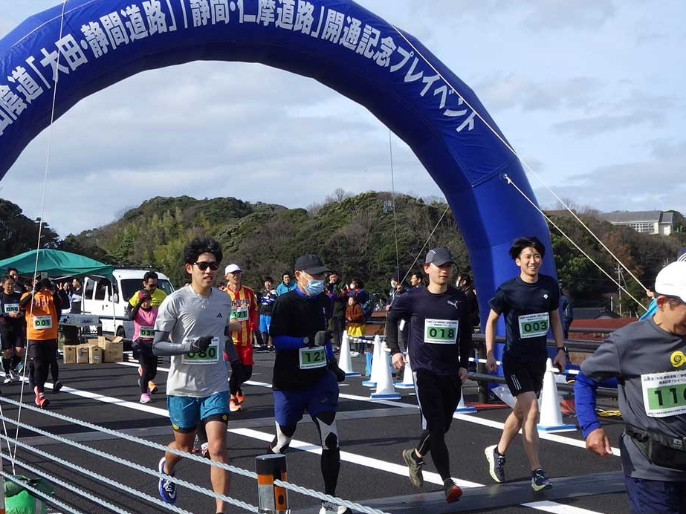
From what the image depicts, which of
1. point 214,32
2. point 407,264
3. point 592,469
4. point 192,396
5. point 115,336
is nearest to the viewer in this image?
point 192,396

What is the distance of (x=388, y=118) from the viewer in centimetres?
1364

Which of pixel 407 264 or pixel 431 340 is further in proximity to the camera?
pixel 407 264

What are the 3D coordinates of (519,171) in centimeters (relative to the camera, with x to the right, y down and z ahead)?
(250, -122, 1378)

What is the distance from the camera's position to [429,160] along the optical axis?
13.9m

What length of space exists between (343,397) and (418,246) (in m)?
32.6

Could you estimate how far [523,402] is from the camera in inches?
308

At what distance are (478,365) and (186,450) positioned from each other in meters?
7.19

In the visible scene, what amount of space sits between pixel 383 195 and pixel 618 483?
46.5 m

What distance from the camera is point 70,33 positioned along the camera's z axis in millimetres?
11188

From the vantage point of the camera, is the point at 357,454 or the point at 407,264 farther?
the point at 407,264

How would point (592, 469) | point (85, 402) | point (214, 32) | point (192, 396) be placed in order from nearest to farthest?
point (192, 396) → point (592, 469) → point (214, 32) → point (85, 402)

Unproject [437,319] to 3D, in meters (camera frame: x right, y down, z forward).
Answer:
(0.74, 0.50, 7.64)

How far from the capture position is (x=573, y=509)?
7090 millimetres

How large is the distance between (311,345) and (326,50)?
21.6 feet

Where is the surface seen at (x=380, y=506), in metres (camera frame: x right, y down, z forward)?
(0.28, 1.87, 7.21)

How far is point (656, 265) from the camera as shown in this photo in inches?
2253

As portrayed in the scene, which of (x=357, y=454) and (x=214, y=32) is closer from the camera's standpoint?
(x=357, y=454)

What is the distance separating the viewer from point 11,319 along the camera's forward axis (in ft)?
54.6

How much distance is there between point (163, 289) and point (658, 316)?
2402 centimetres

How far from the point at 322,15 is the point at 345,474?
253 inches

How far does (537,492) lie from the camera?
7.63 meters

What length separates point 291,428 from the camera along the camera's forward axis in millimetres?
7138
